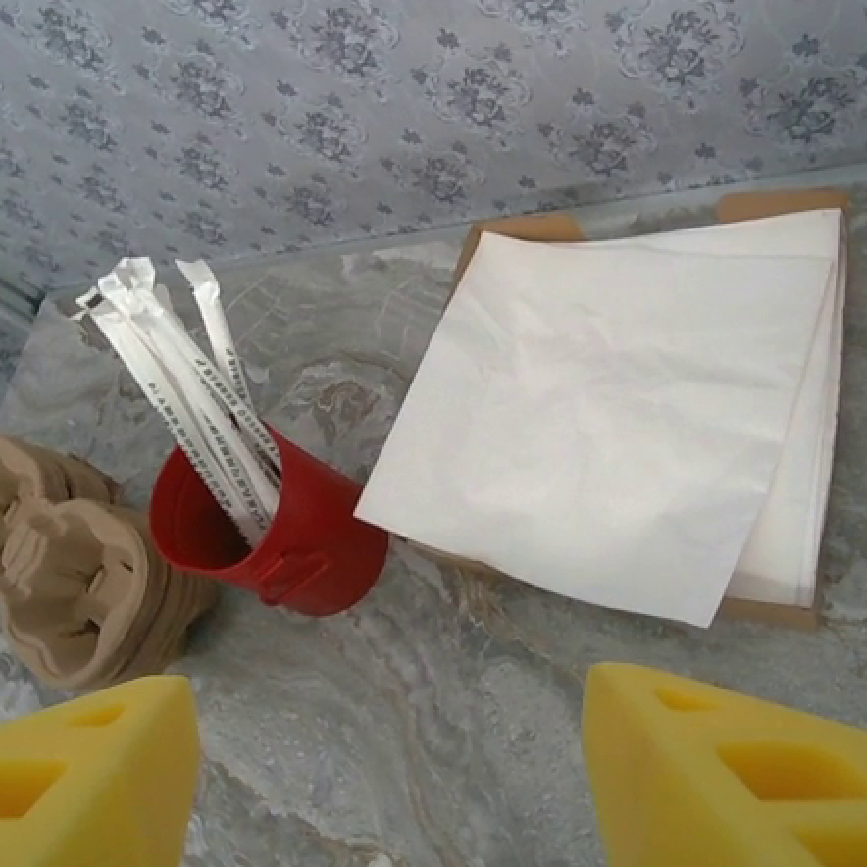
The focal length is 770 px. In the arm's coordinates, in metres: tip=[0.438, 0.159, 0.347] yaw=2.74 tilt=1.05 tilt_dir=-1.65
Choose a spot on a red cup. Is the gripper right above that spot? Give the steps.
Red cup: at (318, 560)
Where the gripper would land: (742, 810)
Gap right in the image: about -0.179 m
Gap up in the image: about 0.127 m
Image right, in the arm's axes = (cos(yaw), sin(yaw)) = (cos(2.74), sin(2.74)) = (-0.920, 0.391)
Image up, in the arm's axes = (-sin(yaw), cos(yaw)) = (-0.391, -0.920)
Move = gap right * image right + gap up * image up = -0.179 * (-0.920, 0.391) + 0.127 * (-0.391, -0.920) = (0.115, -0.187) m
Target = tip + move = (0.438, 0.159) + (0.115, -0.187) = (0.553, -0.028) m
Length of the move = sqrt(0.115^2 + (-0.187)^2) = 0.220 m
Lined up (within 0.02 m)? 0.220 >= 0.02, so no
